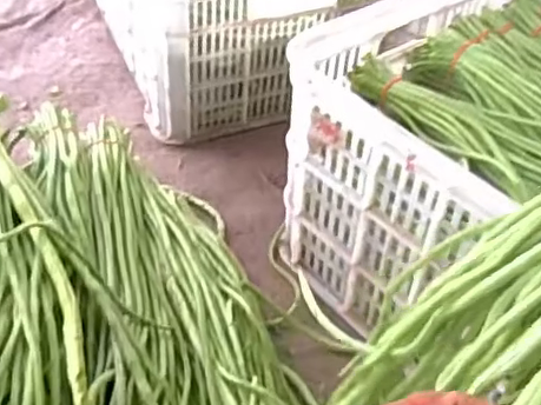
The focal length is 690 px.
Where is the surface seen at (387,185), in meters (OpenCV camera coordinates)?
(0.118, -0.018, 0.695)

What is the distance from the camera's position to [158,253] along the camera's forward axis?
32.03 inches

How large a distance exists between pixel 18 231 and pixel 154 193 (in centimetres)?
20.8

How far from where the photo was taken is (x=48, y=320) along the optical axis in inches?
25.44

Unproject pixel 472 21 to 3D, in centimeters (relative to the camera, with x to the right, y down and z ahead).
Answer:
(24.6, -22.0, 82.7)

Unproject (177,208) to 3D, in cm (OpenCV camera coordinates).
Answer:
(-11.4, 0.7, 85.8)

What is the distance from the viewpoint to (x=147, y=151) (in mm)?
1037

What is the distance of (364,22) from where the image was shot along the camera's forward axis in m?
0.769

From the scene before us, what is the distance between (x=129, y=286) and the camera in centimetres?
75.8

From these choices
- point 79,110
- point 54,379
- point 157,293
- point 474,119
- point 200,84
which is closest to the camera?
point 54,379

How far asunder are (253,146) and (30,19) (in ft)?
1.704

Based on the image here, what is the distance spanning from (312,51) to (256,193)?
303 millimetres

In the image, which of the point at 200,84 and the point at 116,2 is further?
the point at 116,2

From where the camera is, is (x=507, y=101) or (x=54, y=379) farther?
(x=507, y=101)

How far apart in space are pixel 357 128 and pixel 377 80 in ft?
0.266

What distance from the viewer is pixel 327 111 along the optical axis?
2.326ft

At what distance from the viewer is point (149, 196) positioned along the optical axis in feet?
2.811

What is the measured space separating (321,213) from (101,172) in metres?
0.264

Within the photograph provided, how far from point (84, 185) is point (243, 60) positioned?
0.318m

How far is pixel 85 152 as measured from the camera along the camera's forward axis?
2.804ft

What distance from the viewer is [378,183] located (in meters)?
0.704

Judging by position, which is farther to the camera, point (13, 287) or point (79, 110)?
point (79, 110)

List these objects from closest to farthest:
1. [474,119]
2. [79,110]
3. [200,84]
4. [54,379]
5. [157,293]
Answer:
[54,379]
[474,119]
[157,293]
[200,84]
[79,110]
